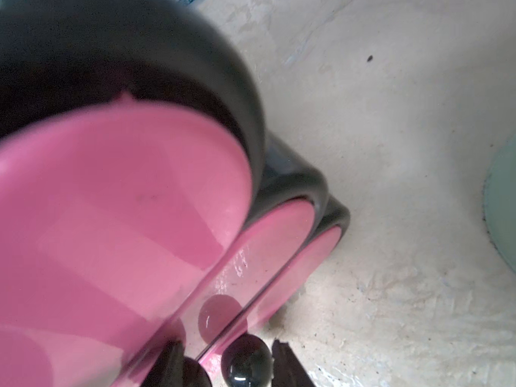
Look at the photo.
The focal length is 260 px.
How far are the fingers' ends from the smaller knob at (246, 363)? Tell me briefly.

2.2 inches, roughly.

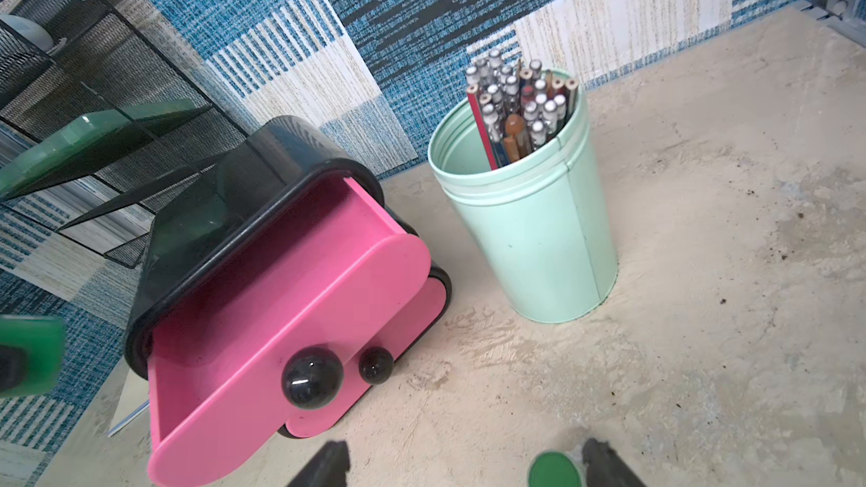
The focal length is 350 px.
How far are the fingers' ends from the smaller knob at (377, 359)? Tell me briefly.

9.1 inches, roughly.

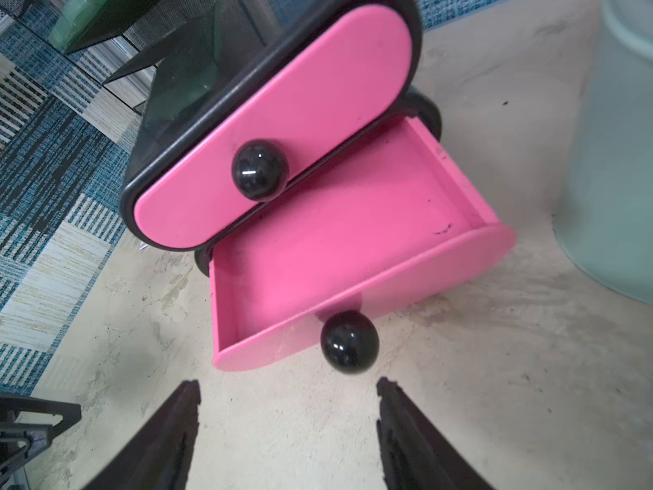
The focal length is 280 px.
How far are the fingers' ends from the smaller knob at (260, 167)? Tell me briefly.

3.8 inches, roughly.

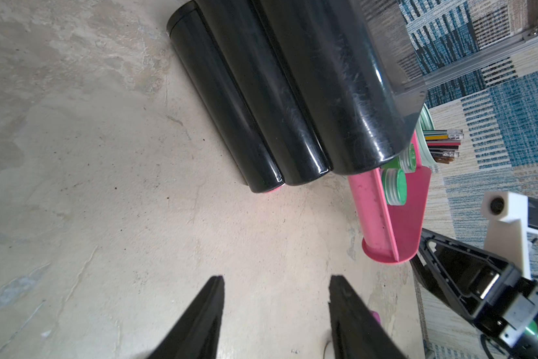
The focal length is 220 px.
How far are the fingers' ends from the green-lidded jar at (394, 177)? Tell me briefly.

6.5 inches, roughly.

